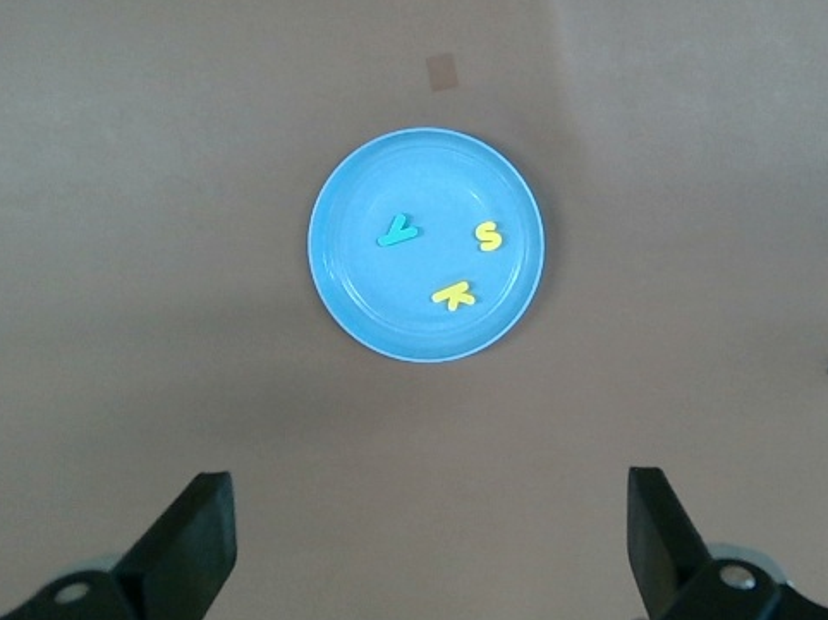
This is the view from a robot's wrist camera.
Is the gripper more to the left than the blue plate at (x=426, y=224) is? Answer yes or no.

no

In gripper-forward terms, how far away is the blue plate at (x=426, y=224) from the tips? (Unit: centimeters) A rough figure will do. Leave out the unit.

41

